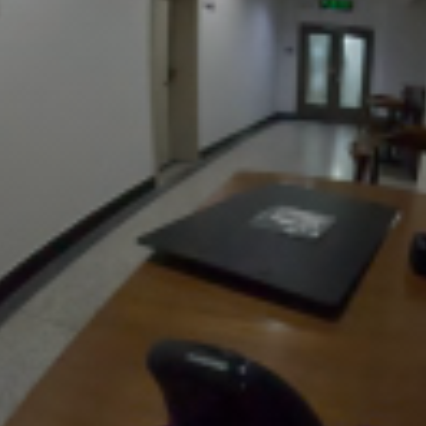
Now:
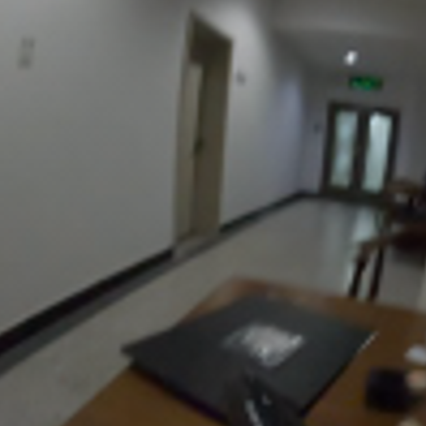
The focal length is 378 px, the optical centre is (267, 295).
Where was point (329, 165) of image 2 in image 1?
[304, 86]
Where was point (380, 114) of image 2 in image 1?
[353, 33]
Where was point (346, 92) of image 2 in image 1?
[317, 14]
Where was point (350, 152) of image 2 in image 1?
[325, 72]
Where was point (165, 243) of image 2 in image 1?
[147, 173]
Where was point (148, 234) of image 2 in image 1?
[128, 165]
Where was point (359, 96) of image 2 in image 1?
[330, 17]
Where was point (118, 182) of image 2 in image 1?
[94, 116]
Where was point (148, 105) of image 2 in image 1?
[118, 37]
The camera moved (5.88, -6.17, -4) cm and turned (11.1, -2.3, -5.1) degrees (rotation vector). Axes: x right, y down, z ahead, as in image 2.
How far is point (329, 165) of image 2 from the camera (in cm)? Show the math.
In image 1: (304, 86)
Lens distortion: too large to triangulate
Estimated depth ≈ 663.2 cm
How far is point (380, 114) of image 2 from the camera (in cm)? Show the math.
In image 1: (353, 33)
Lens distortion: too large to triangulate
Estimated depth ≈ 597.1 cm
